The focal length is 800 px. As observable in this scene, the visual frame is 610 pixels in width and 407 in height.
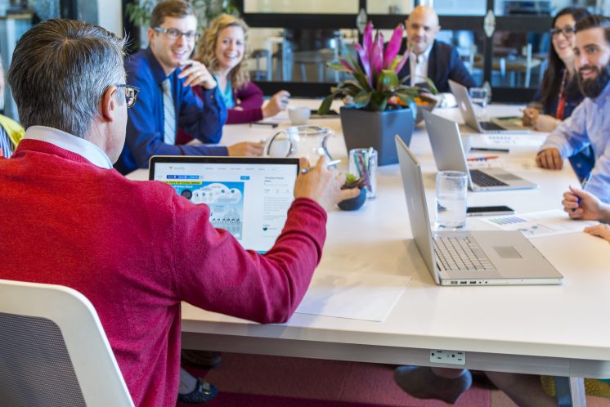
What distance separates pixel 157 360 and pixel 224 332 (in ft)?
0.81

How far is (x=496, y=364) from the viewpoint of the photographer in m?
1.41

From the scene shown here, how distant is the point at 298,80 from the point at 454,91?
366 cm

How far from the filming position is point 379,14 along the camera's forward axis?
23.5 feet

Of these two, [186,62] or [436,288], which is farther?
[186,62]

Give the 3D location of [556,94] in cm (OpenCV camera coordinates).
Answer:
(135, -58, 425)

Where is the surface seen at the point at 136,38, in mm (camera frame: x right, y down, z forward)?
(-1525, -1504, 7296)

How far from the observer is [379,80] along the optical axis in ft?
9.03

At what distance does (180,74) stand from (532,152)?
4.83ft

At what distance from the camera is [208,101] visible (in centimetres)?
341

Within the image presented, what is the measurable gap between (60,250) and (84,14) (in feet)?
19.5

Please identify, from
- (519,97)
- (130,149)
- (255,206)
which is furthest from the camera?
(519,97)

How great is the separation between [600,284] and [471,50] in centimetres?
575

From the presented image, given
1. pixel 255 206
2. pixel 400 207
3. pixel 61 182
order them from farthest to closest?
pixel 400 207, pixel 255 206, pixel 61 182

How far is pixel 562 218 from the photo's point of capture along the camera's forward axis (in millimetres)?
2177

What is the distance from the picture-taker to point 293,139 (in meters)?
2.49

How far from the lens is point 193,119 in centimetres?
345

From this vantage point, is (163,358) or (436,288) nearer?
(163,358)

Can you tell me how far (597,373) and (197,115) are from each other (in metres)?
2.38

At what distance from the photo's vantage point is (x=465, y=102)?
3.75m

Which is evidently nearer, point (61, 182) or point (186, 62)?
point (61, 182)

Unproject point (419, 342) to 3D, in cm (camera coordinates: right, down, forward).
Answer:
(20, 24, 140)

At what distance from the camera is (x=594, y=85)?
3.06 metres
